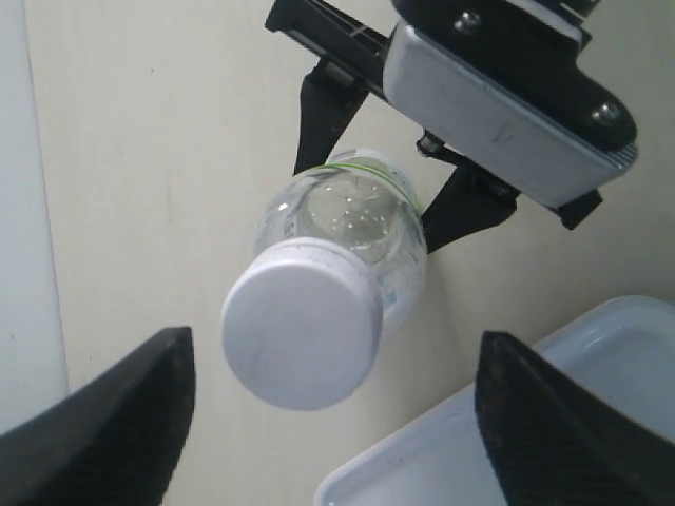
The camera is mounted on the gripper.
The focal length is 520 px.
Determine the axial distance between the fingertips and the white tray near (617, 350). 0.145 m.
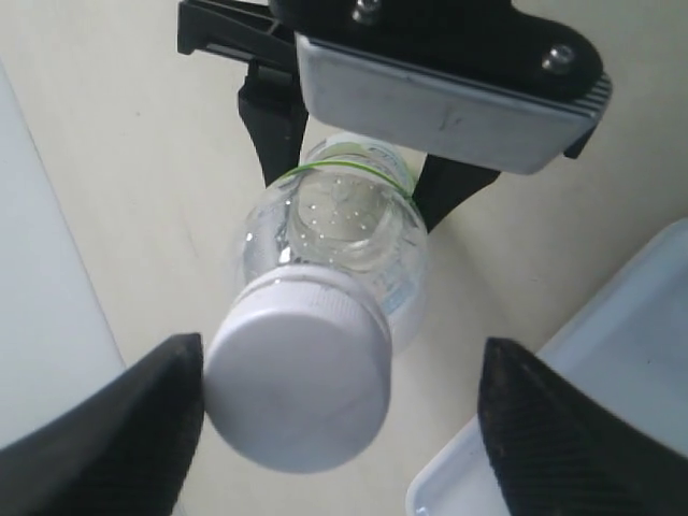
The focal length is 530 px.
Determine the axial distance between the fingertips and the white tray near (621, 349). 0.132 m.
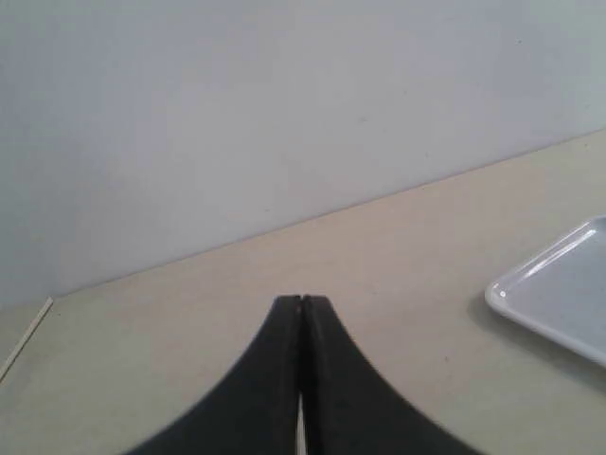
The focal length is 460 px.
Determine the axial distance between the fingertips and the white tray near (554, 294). 0.267 m.
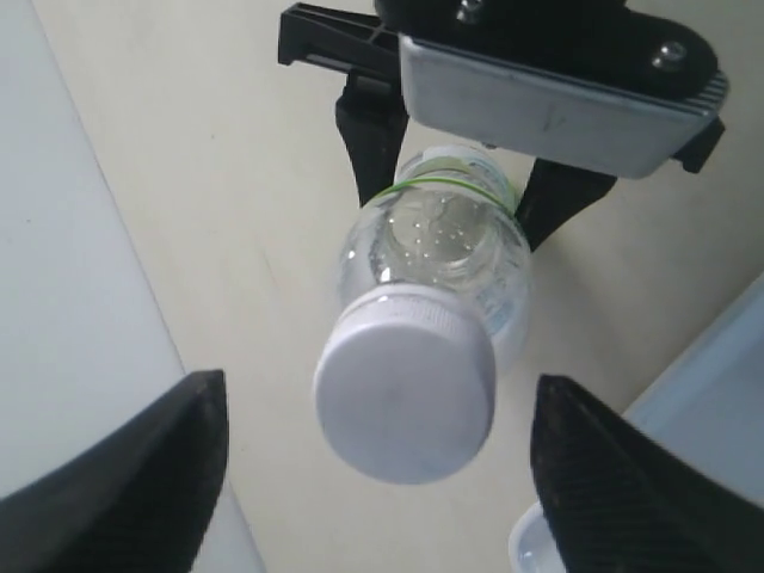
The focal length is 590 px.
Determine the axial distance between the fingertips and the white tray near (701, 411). 0.142 m.
